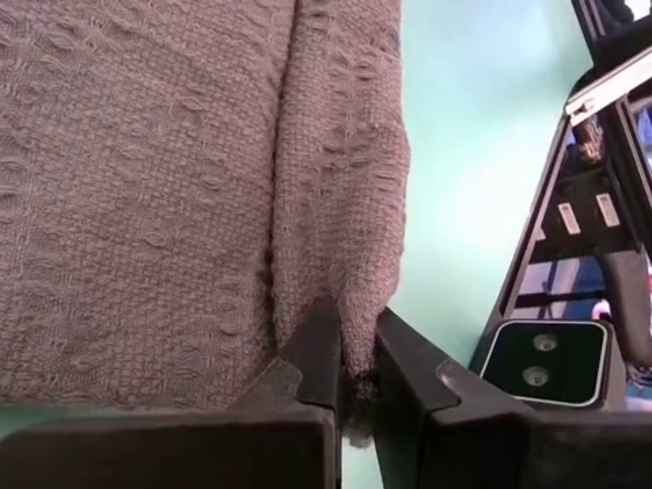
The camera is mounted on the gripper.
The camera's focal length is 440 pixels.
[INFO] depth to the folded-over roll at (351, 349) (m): 0.09
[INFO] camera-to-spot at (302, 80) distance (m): 0.14
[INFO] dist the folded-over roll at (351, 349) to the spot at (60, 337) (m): 0.06
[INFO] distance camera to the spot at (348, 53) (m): 0.15
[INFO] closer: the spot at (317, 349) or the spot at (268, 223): spot at (317, 349)
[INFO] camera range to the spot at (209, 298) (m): 0.12
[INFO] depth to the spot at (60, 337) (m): 0.10
